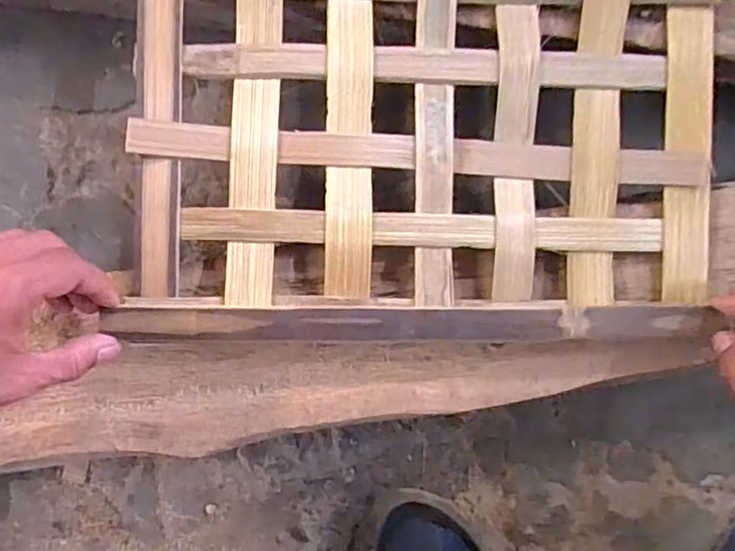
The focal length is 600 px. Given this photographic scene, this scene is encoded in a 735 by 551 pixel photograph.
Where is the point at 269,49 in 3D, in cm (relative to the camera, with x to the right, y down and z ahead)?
(-6.0, -13.5, 36.5)

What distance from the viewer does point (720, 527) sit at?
0.474m

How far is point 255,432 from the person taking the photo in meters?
0.365

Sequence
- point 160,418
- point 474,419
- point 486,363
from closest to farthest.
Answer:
point 160,418 < point 486,363 < point 474,419

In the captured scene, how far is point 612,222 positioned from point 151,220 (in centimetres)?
28.6

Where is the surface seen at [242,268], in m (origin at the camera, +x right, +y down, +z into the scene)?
(-0.075, -0.004, 0.353)

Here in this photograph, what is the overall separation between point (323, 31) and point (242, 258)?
0.146 meters

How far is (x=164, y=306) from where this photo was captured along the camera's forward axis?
341 mm

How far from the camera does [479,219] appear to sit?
0.381 metres

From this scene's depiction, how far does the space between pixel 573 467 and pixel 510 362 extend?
125 millimetres

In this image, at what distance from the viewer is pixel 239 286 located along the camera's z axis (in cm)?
35.1

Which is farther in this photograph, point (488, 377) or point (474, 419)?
point (474, 419)

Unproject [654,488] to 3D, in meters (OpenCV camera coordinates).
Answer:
(0.215, 0.162, 0.466)

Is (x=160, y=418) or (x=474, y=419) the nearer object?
(x=160, y=418)

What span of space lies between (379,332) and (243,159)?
13.1cm

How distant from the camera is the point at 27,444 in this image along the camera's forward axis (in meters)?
0.343

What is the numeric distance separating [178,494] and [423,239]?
0.253m

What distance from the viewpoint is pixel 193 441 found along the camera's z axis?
1.178 feet

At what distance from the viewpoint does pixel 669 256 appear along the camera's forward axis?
1.324 ft

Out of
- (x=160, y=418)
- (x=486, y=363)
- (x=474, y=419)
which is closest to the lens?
(x=160, y=418)

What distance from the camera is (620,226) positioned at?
15.80 inches

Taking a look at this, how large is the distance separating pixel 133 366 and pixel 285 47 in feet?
0.707

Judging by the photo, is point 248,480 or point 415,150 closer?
point 415,150
